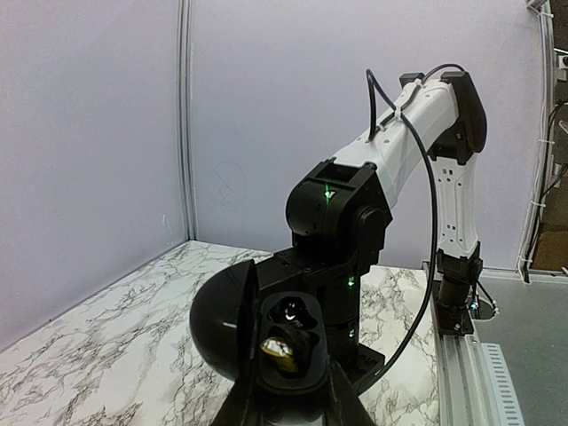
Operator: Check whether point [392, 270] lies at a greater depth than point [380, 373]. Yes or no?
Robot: yes
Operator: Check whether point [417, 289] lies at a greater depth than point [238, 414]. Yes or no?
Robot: yes
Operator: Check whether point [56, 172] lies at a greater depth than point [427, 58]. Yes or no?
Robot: no
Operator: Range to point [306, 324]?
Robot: around 8 cm
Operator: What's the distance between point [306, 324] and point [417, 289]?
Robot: around 61 cm
